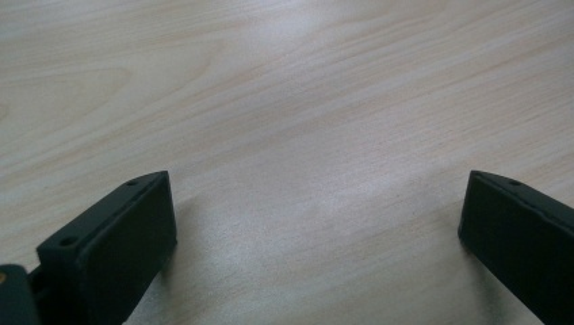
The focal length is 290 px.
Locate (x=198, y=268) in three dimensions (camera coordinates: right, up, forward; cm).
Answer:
(-3.2, -3.8, 10.5)

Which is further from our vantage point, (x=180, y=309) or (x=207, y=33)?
(x=207, y=33)

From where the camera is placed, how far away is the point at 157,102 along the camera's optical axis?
5.24 inches

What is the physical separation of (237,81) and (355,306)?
10.7 cm

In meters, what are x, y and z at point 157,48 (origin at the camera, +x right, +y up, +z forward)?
(-0.065, 0.057, 0.146)

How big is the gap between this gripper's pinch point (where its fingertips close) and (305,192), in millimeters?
7

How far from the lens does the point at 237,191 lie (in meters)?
0.118

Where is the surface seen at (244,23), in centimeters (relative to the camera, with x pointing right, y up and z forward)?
(-2.3, 7.4, 15.5)

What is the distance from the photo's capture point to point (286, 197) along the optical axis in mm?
117

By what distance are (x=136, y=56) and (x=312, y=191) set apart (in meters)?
0.108

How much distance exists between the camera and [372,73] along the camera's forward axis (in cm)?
14.4

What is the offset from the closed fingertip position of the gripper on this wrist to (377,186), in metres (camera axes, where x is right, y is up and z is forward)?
(0.027, -0.002, 0.007)

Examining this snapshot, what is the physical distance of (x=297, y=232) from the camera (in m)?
0.112

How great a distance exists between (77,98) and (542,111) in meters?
0.214

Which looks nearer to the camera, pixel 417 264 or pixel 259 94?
pixel 417 264

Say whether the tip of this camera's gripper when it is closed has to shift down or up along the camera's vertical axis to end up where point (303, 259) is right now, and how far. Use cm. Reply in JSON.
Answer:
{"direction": "down", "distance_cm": 2.8}

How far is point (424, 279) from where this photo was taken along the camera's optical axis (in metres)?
0.106

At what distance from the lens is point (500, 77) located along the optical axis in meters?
0.146

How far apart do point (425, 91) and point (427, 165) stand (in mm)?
40

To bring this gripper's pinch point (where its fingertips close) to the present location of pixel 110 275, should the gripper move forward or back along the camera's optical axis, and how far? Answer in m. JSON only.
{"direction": "back", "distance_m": 0.052}

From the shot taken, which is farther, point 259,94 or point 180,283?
point 259,94

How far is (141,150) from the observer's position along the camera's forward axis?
0.403 feet

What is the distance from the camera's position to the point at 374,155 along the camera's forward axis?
0.125 m

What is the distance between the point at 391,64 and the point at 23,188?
0.171m
